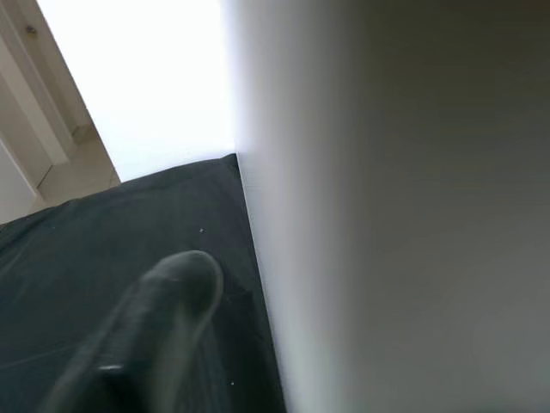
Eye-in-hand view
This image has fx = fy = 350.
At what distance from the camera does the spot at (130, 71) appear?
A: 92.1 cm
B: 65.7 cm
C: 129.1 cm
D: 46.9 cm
D
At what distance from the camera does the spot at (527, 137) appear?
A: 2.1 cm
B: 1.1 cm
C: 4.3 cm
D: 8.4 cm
D
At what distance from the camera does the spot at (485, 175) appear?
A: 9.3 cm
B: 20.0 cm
A
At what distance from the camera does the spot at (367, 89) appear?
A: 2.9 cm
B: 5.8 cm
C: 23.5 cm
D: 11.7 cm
D
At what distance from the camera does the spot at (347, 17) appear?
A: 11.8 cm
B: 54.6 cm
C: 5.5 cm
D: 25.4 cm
A
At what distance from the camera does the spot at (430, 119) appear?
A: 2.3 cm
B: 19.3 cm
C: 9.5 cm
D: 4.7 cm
C
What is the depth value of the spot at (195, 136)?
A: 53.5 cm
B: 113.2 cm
A
